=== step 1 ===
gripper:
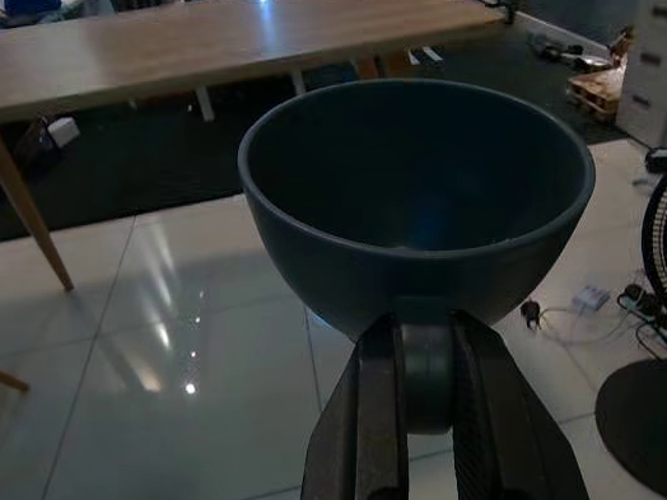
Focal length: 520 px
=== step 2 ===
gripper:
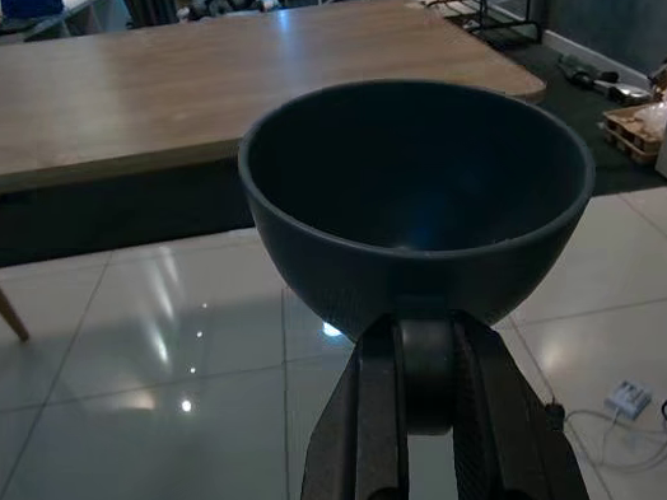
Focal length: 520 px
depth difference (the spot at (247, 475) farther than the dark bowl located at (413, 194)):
73.6 centimeters.
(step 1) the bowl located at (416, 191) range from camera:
16.6 centimeters.
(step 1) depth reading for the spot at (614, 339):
105.0 centimeters.
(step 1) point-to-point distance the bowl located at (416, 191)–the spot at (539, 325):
104.5 centimeters.
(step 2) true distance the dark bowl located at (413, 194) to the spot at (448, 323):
8.2 centimeters.
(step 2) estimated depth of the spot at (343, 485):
6.5 centimeters.
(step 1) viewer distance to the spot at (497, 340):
8.9 centimeters.
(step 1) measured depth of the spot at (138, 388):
111.6 centimeters.
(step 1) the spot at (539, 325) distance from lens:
110.6 centimeters.
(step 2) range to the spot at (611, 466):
84.8 centimeters.
